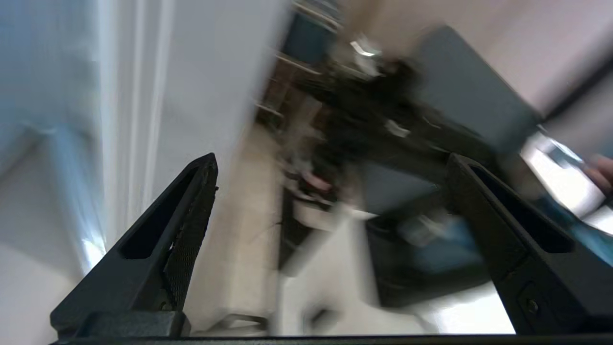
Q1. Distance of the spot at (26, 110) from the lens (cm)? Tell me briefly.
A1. About 42.4 cm from the camera.

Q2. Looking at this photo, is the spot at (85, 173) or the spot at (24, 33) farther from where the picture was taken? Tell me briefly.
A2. Farther: the spot at (85, 173)

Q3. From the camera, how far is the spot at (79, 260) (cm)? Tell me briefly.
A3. Depth: 38.2 cm.

